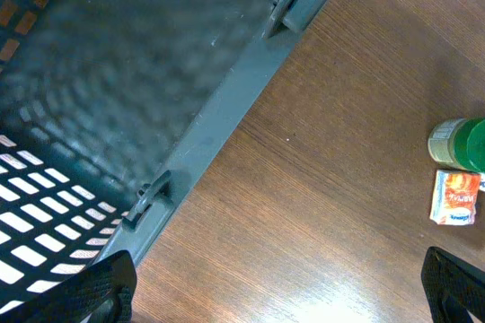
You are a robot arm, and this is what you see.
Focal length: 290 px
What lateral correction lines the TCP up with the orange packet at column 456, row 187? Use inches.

9.6 in right

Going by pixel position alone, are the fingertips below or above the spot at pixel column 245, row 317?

above

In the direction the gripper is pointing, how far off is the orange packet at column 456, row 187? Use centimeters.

around 27.5 cm

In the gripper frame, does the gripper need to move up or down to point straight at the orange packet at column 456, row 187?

down

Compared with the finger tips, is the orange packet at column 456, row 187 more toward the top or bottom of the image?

top

